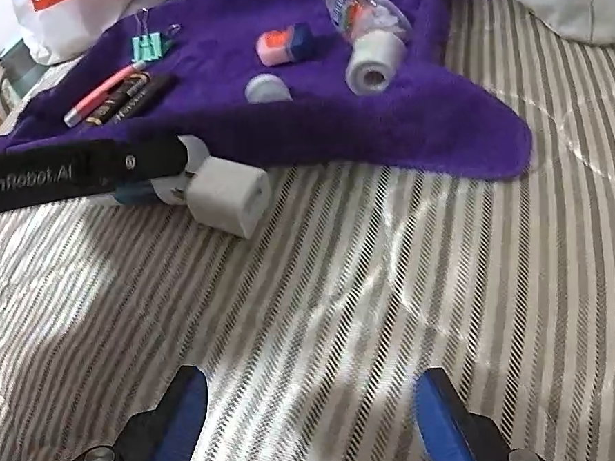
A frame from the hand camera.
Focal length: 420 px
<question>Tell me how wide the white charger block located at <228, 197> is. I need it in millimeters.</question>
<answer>37</answer>
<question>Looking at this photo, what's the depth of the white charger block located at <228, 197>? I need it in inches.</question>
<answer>7.0</answer>
